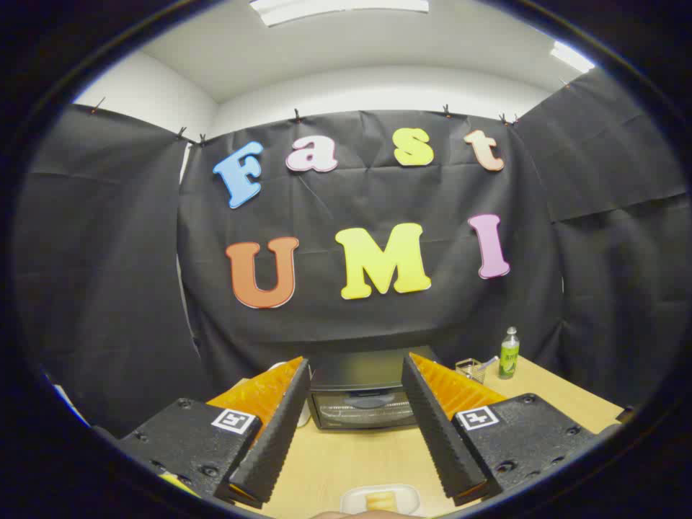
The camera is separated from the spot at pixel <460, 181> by 36.1in.
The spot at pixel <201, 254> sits 35.7in from the camera.
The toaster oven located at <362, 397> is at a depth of 16.1in.
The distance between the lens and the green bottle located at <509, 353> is 20.5in.
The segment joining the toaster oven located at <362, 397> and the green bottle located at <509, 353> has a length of 18.3in.
